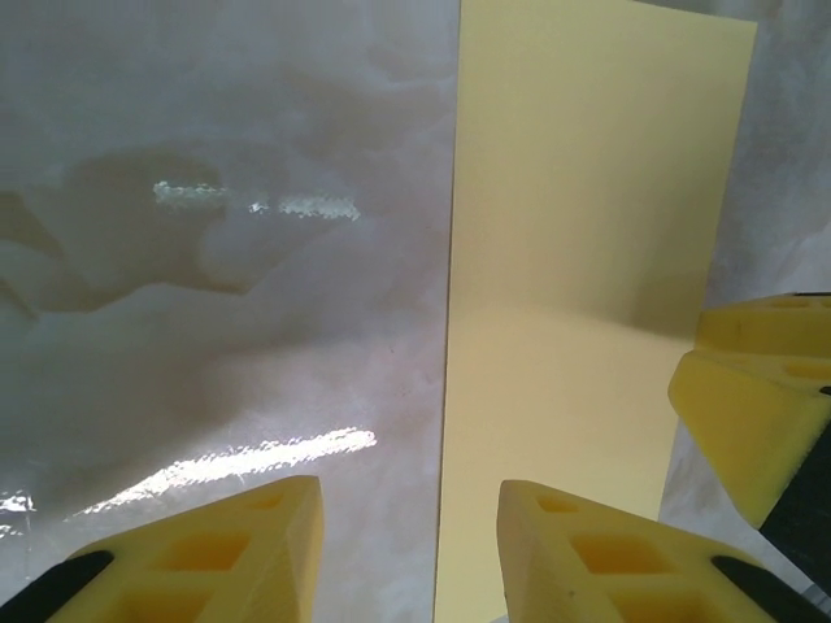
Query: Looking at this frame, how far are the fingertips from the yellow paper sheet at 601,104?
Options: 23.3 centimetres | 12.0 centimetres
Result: 12.0 centimetres
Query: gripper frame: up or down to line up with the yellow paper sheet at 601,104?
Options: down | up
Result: up
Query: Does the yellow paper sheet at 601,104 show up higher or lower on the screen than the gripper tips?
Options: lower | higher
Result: higher
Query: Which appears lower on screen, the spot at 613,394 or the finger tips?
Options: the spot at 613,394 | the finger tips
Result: the finger tips
